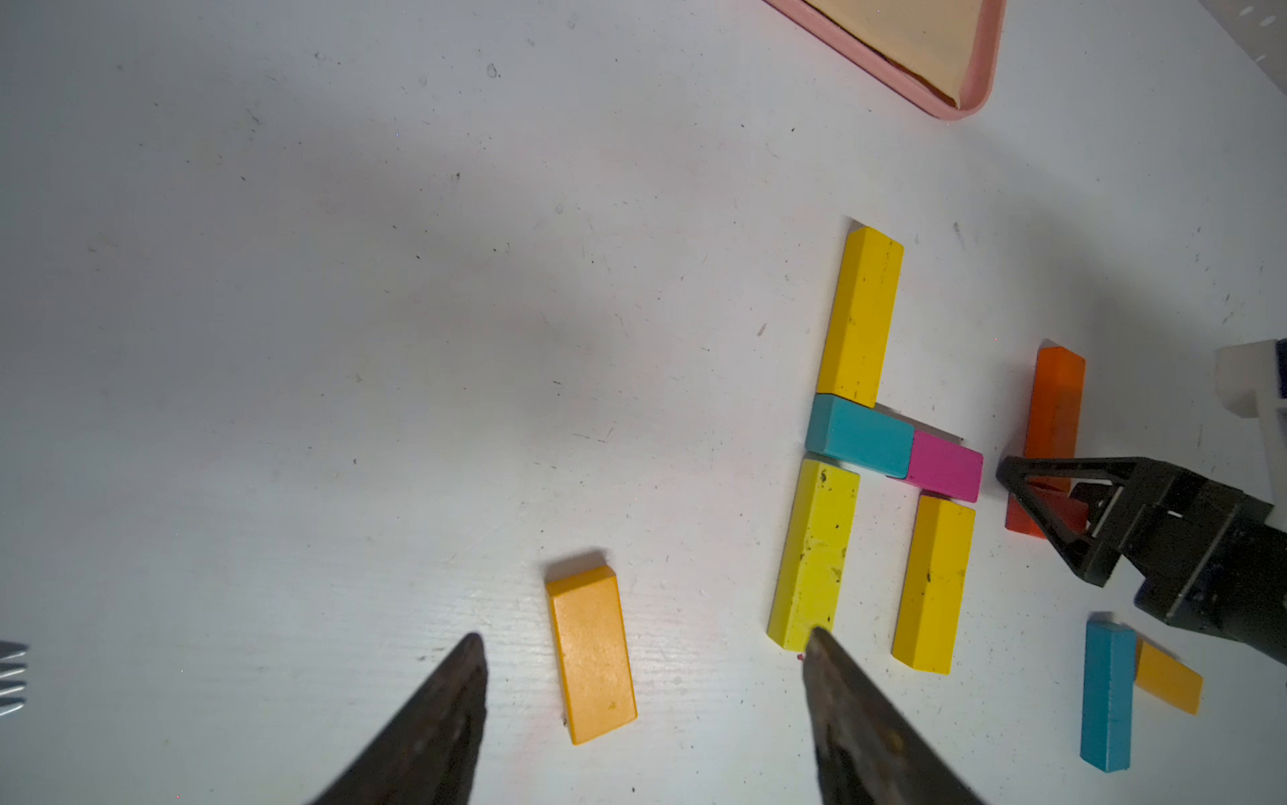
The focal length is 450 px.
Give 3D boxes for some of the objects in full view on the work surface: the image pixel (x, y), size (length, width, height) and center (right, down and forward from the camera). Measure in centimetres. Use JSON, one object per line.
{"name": "teal block", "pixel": [840, 428], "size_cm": [6.0, 2.9, 1.5], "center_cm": [11.7, 1.8, 24.7]}

